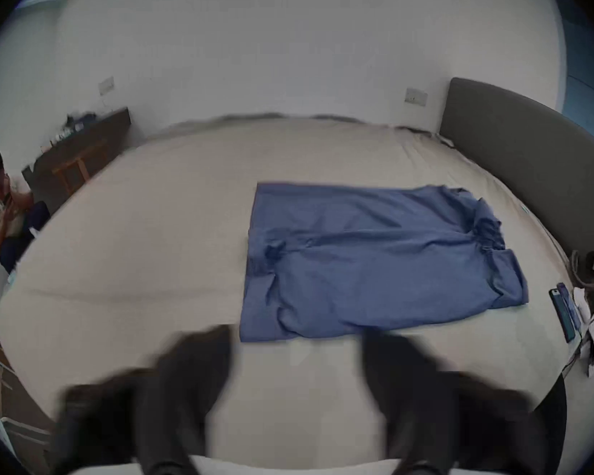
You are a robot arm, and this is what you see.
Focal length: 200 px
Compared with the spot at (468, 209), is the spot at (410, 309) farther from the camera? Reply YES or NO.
NO

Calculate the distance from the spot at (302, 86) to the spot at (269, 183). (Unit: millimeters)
969 mm

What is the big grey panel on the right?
It looks like a headboard.

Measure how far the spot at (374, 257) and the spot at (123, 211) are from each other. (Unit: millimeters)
576 mm

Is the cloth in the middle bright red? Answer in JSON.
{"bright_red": false, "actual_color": "blue"}

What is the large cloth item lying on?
It is lying on a bed covered with a beige sheet.

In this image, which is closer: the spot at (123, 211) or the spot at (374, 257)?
the spot at (374, 257)

